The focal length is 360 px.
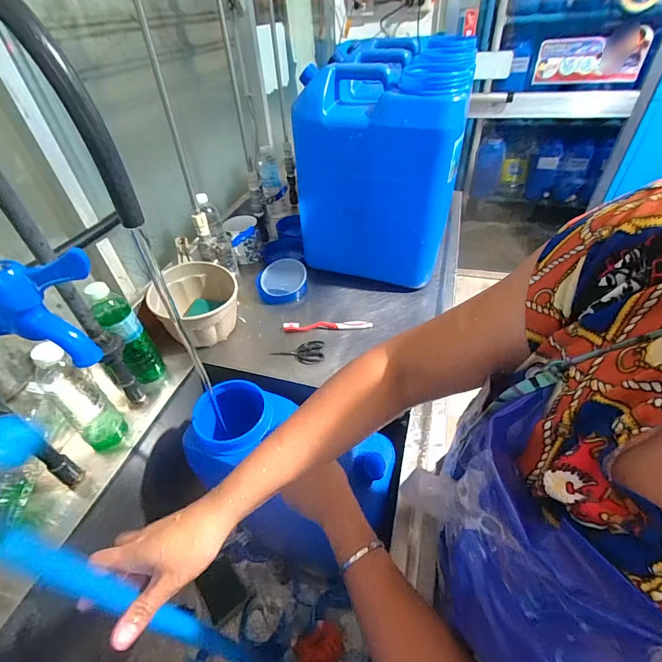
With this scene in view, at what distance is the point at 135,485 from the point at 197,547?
38.5cm

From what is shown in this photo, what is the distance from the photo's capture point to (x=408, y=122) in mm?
610

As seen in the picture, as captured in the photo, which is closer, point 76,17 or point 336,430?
point 336,430

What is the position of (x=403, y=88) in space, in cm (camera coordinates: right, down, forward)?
(12.3, -41.5, 60.9)

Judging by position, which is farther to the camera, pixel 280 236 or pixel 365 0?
pixel 365 0

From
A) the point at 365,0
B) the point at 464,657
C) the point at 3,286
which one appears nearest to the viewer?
the point at 3,286

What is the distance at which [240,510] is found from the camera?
12.76 inches

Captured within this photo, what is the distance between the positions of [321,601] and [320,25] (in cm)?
210.1

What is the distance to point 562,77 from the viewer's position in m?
1.599

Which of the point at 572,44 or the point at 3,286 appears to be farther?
the point at 572,44

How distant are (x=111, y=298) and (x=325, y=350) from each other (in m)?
0.379

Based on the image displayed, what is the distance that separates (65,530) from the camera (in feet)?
1.763

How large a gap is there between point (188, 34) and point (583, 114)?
1.880 meters

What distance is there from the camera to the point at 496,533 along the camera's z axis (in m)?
0.223

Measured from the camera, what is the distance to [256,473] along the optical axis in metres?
0.338

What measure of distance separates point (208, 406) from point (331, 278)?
1.480 ft

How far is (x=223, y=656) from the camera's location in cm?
64.6

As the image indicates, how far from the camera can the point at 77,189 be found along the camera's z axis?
60.8cm

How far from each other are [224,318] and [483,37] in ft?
8.230

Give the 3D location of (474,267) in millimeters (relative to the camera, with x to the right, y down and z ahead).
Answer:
(991, -437, 2448)

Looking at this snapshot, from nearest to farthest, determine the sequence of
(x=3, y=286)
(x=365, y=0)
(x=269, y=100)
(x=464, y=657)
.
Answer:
(x=3, y=286), (x=464, y=657), (x=269, y=100), (x=365, y=0)

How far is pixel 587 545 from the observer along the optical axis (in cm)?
18.5

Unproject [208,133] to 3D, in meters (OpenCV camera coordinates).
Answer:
(-0.374, -0.603, 1.088)
